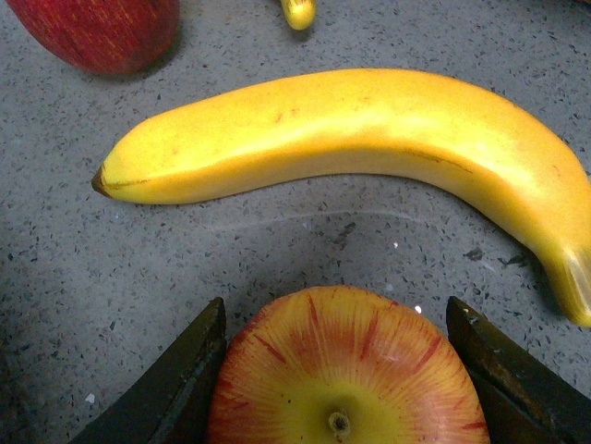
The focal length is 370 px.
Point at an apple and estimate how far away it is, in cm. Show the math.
Position in the image: (342, 371)
Edge pixels: (223, 364), (463, 364)
Size in the image = 463 - 223 = 240 px
Real size ~ 5.0 cm
Depth = focal length * real size / size in the image = 370 * 5.0 / 240 = 7.7 cm
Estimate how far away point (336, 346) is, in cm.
7.2
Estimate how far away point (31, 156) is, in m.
0.170
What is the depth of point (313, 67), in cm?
18.3
